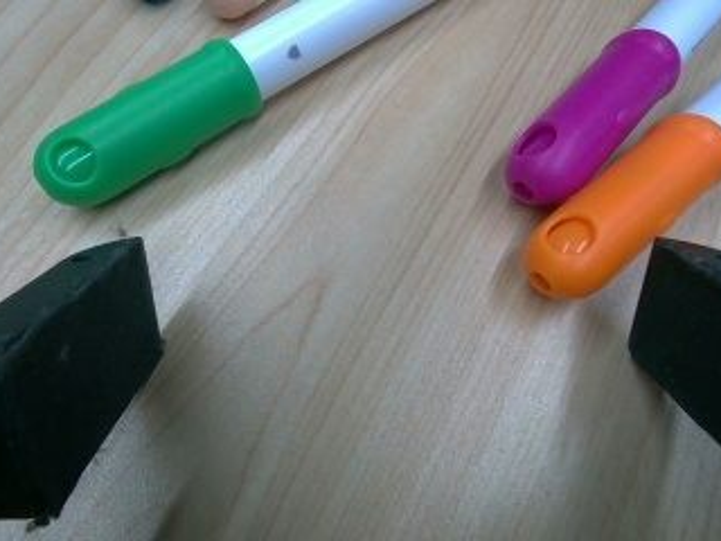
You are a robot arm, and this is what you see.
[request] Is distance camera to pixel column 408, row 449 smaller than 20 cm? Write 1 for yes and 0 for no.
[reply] 1
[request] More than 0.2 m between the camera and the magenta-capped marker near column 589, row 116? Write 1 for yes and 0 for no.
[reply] 0
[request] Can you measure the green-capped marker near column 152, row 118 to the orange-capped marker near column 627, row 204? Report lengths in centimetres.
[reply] About 9.3 cm apart.
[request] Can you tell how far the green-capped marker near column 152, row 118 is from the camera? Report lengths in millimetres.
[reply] About 98 mm from the camera.
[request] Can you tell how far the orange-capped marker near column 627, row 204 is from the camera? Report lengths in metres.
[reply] 0.089 m or so.
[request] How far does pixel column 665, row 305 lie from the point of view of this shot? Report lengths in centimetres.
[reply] Looks like 7.7 cm.
